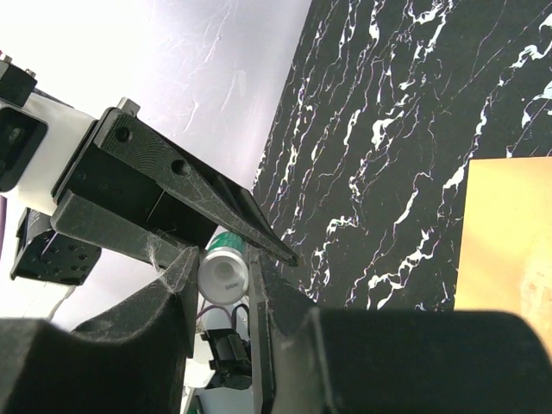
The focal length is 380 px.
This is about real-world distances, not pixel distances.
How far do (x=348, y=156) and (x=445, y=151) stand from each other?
146 mm

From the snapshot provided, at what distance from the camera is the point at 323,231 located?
577 mm

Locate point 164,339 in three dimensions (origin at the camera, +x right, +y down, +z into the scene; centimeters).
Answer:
(-2.4, 2.8, 7.7)

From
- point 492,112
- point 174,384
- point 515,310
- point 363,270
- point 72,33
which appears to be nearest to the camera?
point 174,384

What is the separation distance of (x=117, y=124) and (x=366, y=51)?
1.430 feet

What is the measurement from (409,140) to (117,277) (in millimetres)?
636

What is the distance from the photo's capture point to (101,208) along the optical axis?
0.185 metres

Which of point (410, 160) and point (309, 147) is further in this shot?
point (309, 147)

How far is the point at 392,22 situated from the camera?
49.1 cm

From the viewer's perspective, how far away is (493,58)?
38.4 centimetres

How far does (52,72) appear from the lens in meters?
0.548

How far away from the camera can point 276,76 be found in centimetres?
70.7

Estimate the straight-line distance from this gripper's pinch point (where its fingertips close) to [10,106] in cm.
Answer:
11.2

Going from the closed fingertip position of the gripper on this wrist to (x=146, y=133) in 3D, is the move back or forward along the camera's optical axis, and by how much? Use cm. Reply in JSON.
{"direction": "forward", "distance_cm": 3.9}

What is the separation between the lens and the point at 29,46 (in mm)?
520

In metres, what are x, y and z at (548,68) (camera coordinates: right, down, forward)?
(0.236, -0.120, 0.345)

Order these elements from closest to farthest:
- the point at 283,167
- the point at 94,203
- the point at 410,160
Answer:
the point at 94,203, the point at 410,160, the point at 283,167

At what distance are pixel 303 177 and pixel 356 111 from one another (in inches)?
5.60

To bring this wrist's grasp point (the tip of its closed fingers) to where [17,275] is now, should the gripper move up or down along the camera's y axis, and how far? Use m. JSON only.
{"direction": "down", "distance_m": 0.036}

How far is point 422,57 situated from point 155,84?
1.369 ft

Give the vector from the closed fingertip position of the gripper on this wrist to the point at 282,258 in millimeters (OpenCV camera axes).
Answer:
(24, 7, 45)

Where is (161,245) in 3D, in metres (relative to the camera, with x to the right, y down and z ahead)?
(-0.061, 0.020, 0.194)

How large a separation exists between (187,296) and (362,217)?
16.84 inches

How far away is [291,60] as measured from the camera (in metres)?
0.676

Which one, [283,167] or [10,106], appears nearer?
[10,106]

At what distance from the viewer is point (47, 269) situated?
28.3cm
